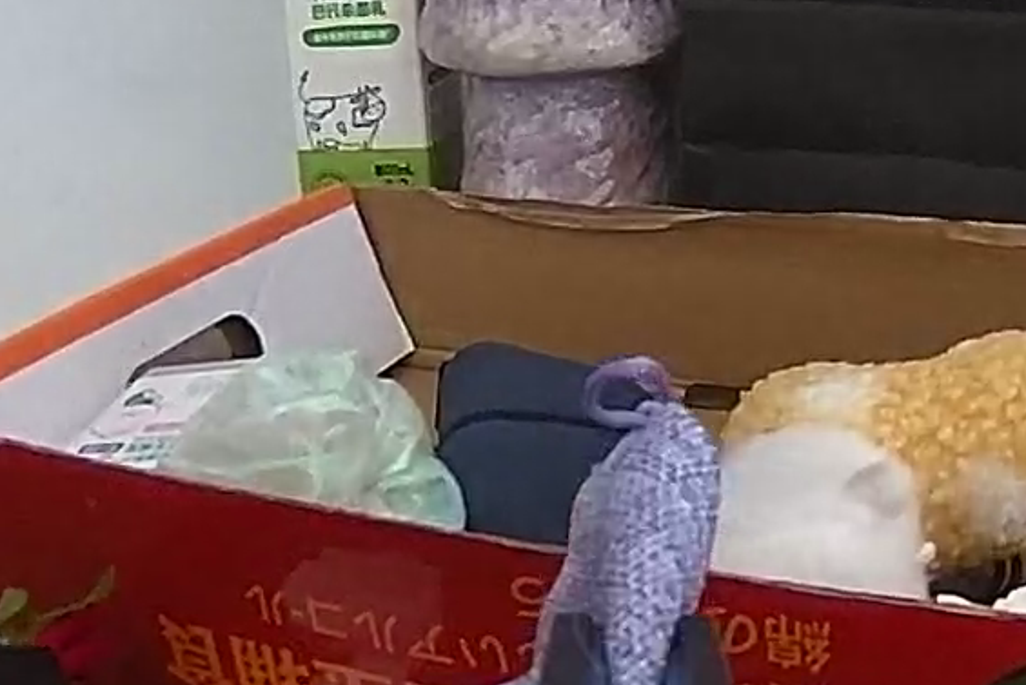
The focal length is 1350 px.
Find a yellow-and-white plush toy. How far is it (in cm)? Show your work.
Position in the image: (1014, 438)
Edge pixels: (932, 358), (967, 567)
Apparent span = √((967 − 932)² + (567 − 358)²) = 212 px
Real span ≈ 5.0 cm
Depth = focal length × real span ÷ apparent span = 1350 × 5.0 ÷ 212 = 31.8 cm
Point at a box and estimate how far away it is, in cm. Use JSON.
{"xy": [258, 618], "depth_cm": 26.8}
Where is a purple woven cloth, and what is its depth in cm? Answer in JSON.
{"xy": [651, 585], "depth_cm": 13.0}
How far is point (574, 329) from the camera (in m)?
0.481
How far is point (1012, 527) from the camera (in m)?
0.304
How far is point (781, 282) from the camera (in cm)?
44.4
